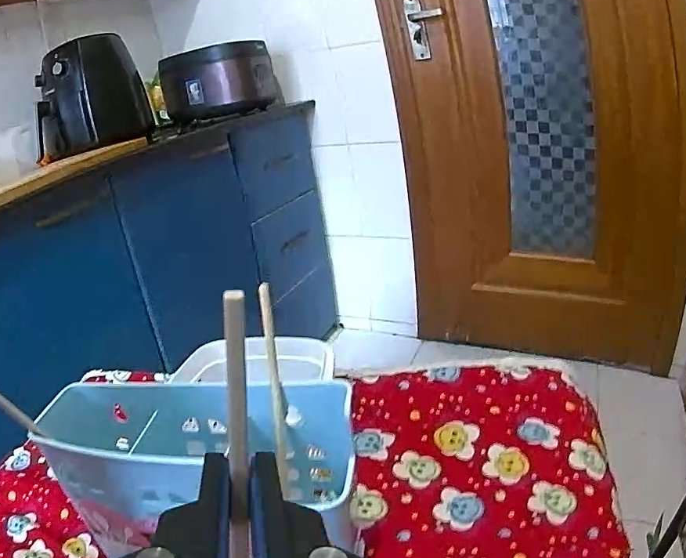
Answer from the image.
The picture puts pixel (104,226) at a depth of 0.77m.
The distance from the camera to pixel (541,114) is 1.14m.
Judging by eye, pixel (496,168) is 1.25m from the camera.
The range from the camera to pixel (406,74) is 1.23m.
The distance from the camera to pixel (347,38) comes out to 1.27m.
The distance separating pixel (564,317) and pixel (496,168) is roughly 0.47m.
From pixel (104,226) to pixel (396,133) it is 0.87m.
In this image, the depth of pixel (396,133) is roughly 1.34m.
